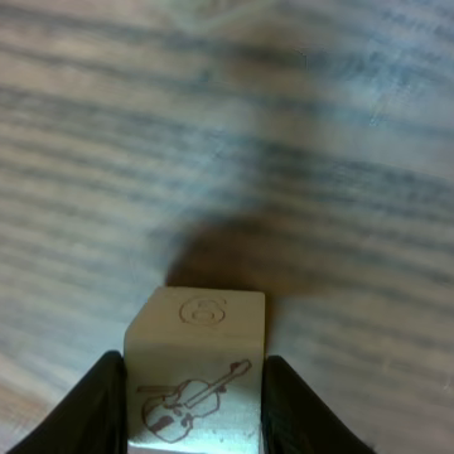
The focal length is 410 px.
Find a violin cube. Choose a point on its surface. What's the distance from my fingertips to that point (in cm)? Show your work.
Where the fingertips would meet: pixel (203, 375), depth ≈ 9.5 cm
Violin cube: pixel (196, 332), depth ≈ 9.2 cm
Forward = object depth - fingertip depth = 9.2 - 9.5 = -0.3 cm
Right of the fingertips ≈ -0.2 cm
Down from the fingertips ≈ -1.1 cm
Total distance = √(forward² + right² + down²) = √((-0.3)² + (-0.2)² + (-1.1)²) = 1.2 cm
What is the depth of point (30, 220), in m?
0.12
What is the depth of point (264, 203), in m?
0.11
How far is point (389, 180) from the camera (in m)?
0.10
